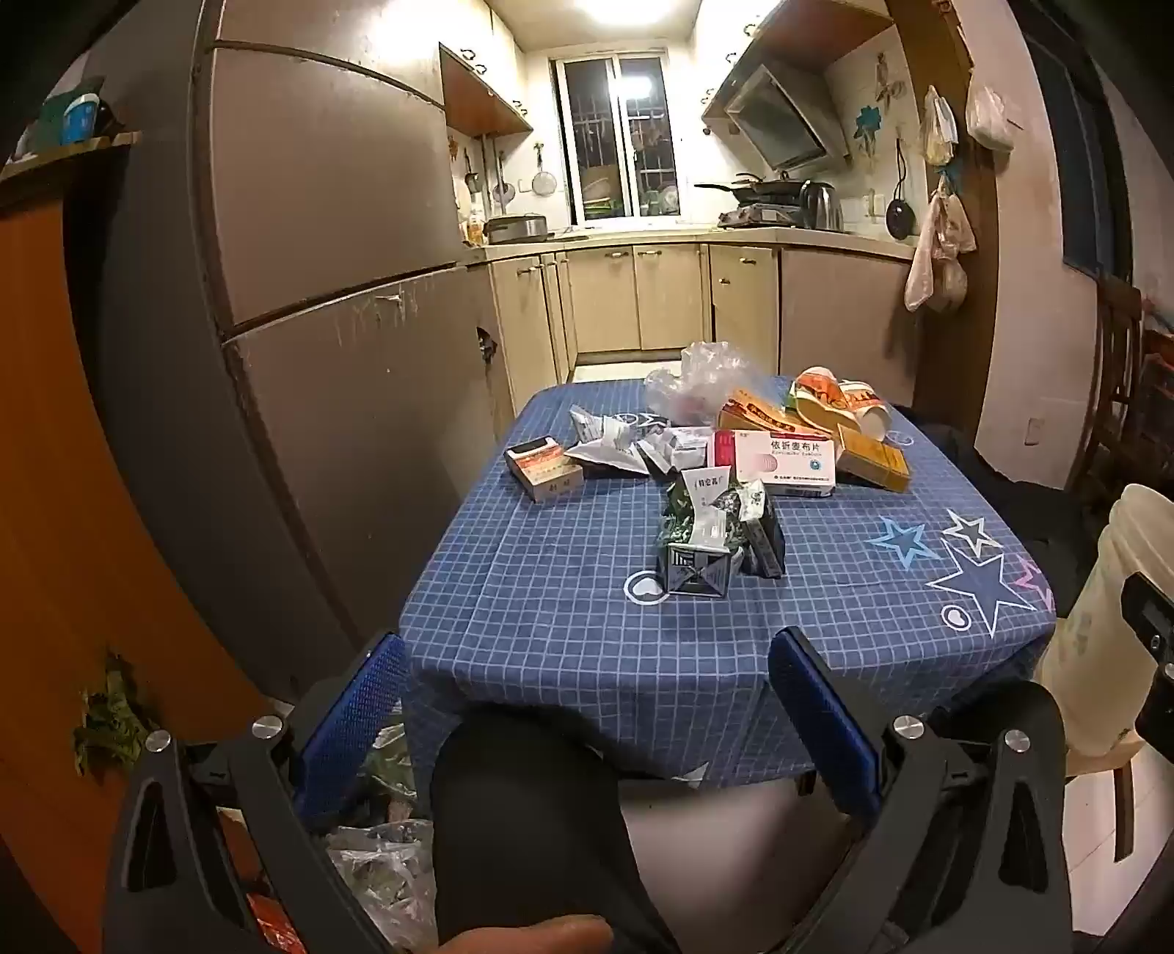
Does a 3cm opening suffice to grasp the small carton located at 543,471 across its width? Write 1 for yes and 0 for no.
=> 0
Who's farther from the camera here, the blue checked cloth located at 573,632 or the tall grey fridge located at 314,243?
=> tall grey fridge
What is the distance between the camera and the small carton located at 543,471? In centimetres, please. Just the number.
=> 45.7
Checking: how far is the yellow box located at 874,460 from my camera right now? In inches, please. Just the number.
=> 15.1
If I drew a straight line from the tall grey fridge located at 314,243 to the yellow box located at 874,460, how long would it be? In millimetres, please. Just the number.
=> 640
